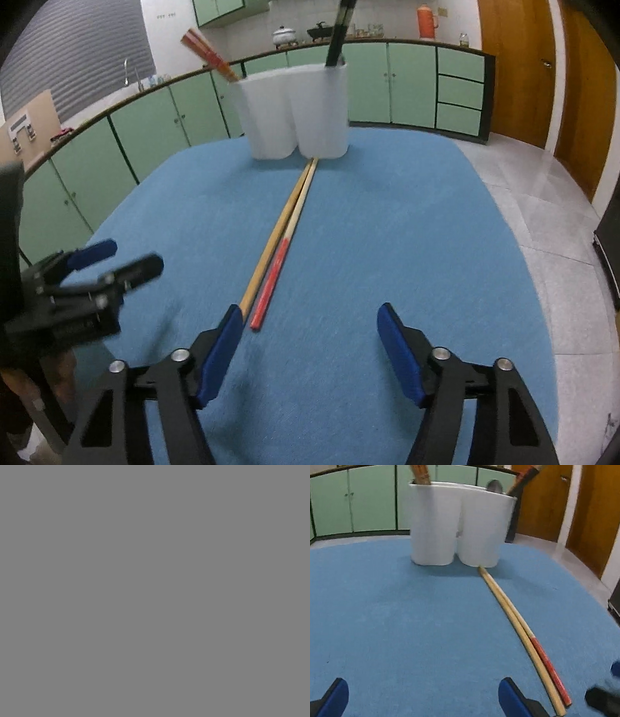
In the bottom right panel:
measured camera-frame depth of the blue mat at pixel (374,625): 7.4 in
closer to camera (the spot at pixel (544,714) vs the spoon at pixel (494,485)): The spot at pixel (544,714)
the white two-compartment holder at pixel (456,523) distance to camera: 10.9 in
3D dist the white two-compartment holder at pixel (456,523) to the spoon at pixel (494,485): 4.5 in
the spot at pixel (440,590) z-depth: 10.1 in
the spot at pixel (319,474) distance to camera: 55.0 in
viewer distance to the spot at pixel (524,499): 94.1 in
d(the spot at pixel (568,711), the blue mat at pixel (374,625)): 8.1 in
